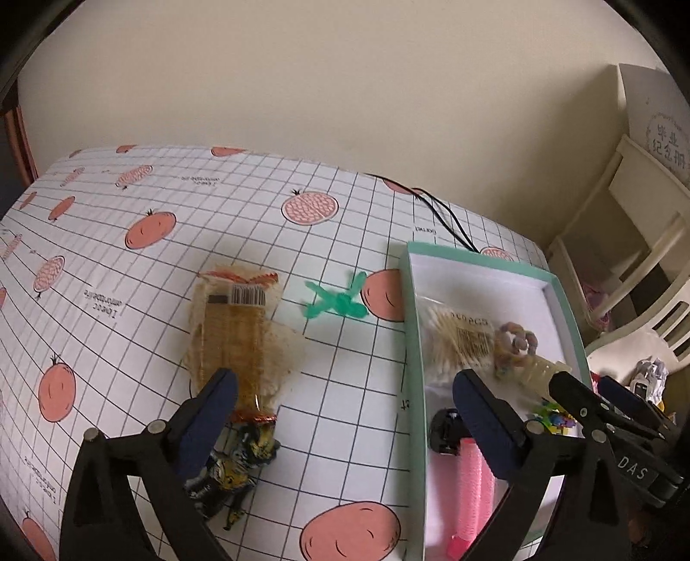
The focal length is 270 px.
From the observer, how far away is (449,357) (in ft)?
0.607

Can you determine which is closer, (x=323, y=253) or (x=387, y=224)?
(x=323, y=253)

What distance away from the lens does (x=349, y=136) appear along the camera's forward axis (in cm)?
38.6

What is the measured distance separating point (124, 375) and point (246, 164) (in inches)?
12.57

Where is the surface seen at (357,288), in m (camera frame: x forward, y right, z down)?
(0.244, 0.013, -0.007)

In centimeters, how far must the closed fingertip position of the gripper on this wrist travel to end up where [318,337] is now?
8.4

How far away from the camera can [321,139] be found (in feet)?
1.304

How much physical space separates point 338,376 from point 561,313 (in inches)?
11.44

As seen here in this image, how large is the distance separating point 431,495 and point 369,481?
50mm

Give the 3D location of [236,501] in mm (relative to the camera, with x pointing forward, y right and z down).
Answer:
(127, -72, 137)

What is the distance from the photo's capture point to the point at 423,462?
145 millimetres

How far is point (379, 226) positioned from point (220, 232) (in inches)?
7.11

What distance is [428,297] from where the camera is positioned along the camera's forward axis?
0.238 m

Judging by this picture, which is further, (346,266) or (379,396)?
(346,266)

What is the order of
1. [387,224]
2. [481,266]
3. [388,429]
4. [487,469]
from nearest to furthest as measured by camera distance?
[487,469] < [388,429] < [481,266] < [387,224]

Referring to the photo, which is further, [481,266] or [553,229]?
[553,229]

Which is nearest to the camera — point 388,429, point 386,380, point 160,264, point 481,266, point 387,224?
point 388,429

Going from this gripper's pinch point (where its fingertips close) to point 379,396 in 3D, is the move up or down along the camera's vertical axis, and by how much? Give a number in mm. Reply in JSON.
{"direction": "down", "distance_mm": 42}

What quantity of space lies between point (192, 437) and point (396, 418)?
15.5 centimetres

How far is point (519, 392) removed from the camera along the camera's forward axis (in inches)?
8.00

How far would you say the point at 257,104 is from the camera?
1.167 feet

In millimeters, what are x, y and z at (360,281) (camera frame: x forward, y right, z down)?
(250, 15, -14)

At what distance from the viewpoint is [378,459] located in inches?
6.45

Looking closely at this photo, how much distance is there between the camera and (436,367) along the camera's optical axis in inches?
7.22

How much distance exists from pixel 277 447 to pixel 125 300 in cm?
19.8

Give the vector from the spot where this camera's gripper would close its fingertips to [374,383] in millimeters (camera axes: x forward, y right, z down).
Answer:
(66, 24, 33)

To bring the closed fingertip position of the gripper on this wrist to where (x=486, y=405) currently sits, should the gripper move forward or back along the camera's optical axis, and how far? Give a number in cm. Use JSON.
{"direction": "back", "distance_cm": 5.4}
